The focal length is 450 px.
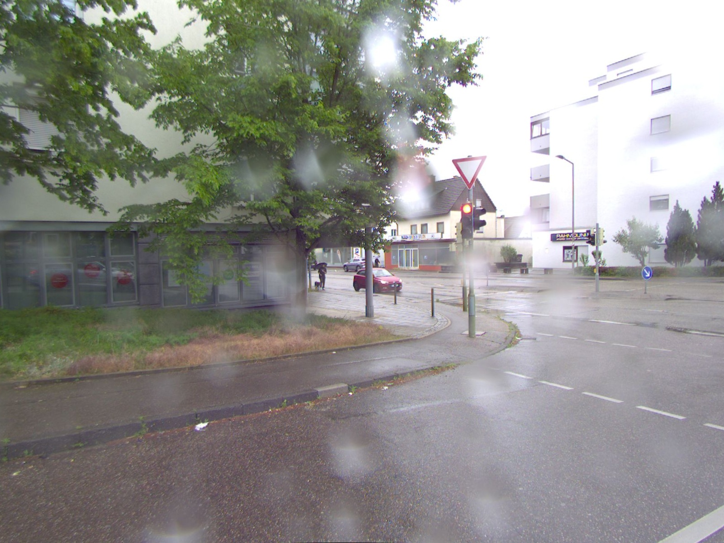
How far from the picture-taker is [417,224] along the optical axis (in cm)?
5516

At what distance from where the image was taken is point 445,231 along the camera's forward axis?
51432 millimetres

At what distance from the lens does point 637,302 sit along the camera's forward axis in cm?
1748

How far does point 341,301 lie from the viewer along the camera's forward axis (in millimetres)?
19154

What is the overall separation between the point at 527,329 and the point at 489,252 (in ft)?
129

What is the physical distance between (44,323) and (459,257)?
3981cm

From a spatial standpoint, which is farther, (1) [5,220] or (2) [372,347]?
(1) [5,220]

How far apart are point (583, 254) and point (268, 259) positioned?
2939 cm

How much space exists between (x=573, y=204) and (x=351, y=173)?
38.2m

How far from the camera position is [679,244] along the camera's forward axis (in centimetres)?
2965

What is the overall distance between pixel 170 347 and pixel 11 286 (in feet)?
20.5

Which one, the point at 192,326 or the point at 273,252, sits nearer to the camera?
the point at 192,326

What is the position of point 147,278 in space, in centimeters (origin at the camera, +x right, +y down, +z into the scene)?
(-543, 16, 1110)

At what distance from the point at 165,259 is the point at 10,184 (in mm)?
5237

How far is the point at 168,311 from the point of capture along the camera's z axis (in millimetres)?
9931

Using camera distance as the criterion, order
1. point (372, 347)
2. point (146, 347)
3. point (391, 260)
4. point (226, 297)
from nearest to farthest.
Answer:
point (146, 347) < point (372, 347) < point (226, 297) < point (391, 260)

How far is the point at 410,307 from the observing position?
16927mm

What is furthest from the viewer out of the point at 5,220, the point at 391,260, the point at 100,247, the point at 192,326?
the point at 391,260

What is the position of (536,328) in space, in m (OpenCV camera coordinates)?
(4.86, 1.53, 12.58)

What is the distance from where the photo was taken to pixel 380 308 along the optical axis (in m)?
16.5

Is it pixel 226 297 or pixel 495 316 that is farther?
pixel 495 316

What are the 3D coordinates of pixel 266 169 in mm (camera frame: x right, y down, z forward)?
(-1591, -1628, 7379)

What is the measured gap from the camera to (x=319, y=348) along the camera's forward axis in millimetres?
7798
